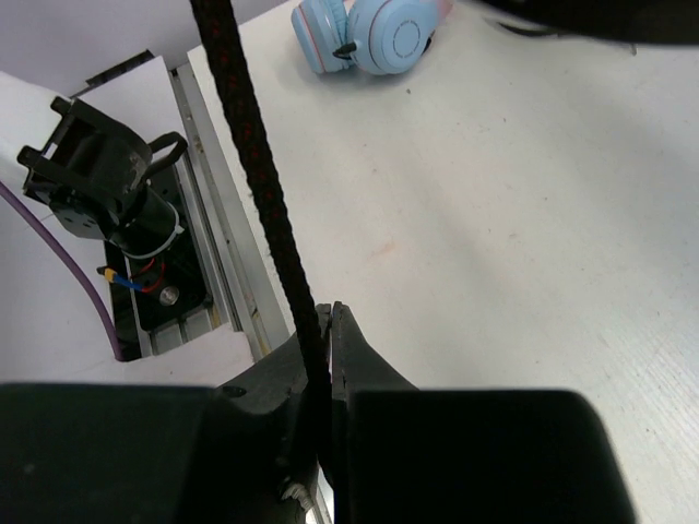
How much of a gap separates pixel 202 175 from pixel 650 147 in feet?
1.439

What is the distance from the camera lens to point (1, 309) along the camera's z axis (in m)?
0.451

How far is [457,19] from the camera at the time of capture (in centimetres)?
47.9

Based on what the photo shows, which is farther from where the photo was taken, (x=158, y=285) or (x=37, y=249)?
(x=37, y=249)

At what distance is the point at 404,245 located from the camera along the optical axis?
1.219 feet

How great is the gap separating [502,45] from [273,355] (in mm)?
466

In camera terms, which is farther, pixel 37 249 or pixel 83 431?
pixel 37 249

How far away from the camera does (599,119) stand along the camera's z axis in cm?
38.1

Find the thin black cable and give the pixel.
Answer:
[253, 152]

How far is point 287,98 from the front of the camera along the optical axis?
0.486 metres

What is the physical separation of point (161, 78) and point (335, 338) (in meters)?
0.577

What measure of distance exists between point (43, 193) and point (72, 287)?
6.21 inches

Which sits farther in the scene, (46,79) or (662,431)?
(46,79)

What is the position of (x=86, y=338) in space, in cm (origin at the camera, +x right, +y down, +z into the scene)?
(-25.4, 6.8, 40.8)

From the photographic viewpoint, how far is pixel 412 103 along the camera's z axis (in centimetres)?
44.0

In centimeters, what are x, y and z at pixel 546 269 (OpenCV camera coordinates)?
(15.4, 0.1, 33.4)

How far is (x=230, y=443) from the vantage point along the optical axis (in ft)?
0.130

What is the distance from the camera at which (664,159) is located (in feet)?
1.147
